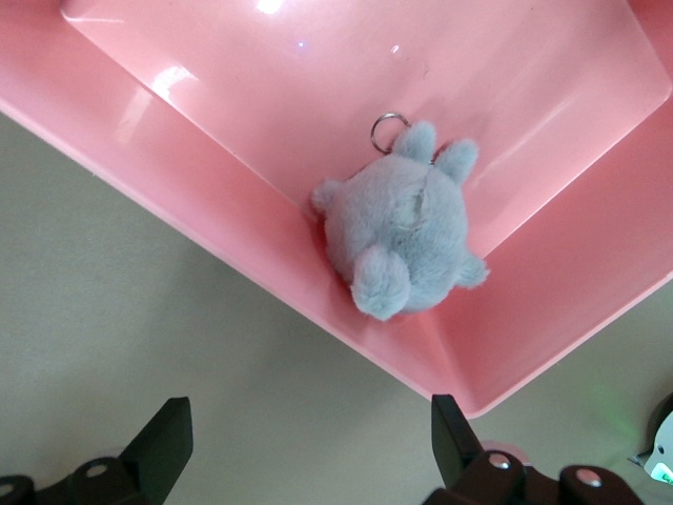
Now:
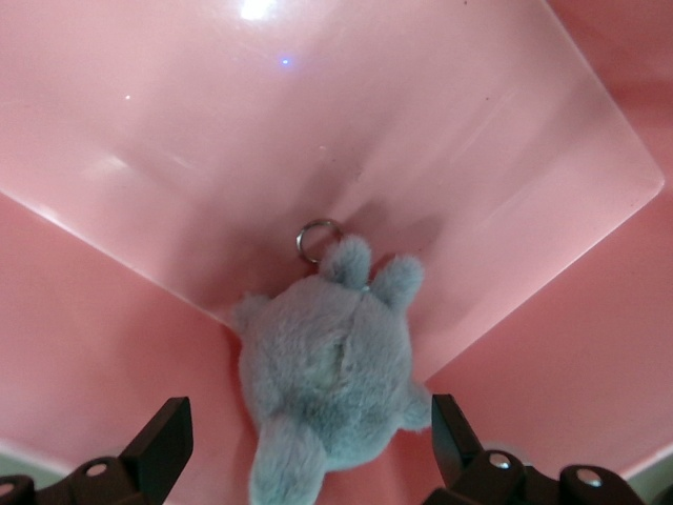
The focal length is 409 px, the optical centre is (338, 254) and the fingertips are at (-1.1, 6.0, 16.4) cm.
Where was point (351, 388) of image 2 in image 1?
[429, 226]
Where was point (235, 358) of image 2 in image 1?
[317, 231]
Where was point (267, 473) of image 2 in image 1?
[373, 273]
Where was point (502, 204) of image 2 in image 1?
[539, 104]
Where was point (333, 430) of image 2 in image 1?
[415, 259]
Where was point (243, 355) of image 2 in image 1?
[330, 218]
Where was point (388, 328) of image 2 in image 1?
[452, 192]
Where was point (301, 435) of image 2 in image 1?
[392, 256]
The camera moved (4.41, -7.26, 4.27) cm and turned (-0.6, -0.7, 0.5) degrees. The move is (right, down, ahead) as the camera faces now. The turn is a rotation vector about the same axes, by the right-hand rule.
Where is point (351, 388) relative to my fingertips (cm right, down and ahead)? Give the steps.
In image 1: (429, 226)
Lens distortion: small
Without the rotation = (429, 226) rotated by (0.6, 0.7, -0.5) degrees = (434, 221)
Parallax in y = 221 - 388 = -167 px
Pixels from centre = 221 - 254 = -33 px
Depth = (focal length * move down - pixels from centre * move ahead) / parallax = (409 * (-7.26) - (-33) * 4.27) / (-167) = (-2969.34 - (-140.91)) / (-167) = -2828.43 / (-167) = 16.9 cm
Right of the camera = (x - centre x) * depth / focal length = (351 - 338) * 16.9 / 409 = 0.5 cm
Down from the camera = (y - centre y) * depth / focal length = (388 - 254) * 16.9 / 409 = 5.5 cm
Offset = (right, down, depth) - fingertips = (0.5, 5.5, 16.9) - (-1.1, 6.0, 16.4) = (1.6, -0.5, 0.5) cm
Would closing now pinch that exact spot? maybe
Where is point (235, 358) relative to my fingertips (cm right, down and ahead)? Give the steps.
In image 1: (317, 231)
Lens distortion: small
Without the rotation = (317, 231) rotated by (0.6, 0.7, -0.5) degrees = (322, 227)
Parallax in y = 227 - 358 = -131 px
Pixels from centre = 227 - 254 = -27 px
Depth = (focal length * move down - pixels from centre * move ahead) / parallax = (409 * (-7.26) - (-27) * 4.27) / (-131) = (-2969.34 - (-115.29)) / (-131) = -2854.05 / (-131) = 21.8 cm
Right of the camera = (x - centre x) * depth / focal length = (235 - 338) * 21.8 / 409 = -5.5 cm
Down from the camera = (y - centre y) * depth / focal length = (358 - 254) * 21.8 / 409 = 5.5 cm
Offset = (right, down, depth) - fingertips = (-5.5, 5.5, 21.8) - (-1.1, 6.0, 16.4) = (-4.4, -0.5, 5.4) cm
Would closing now pinch that exact spot? no
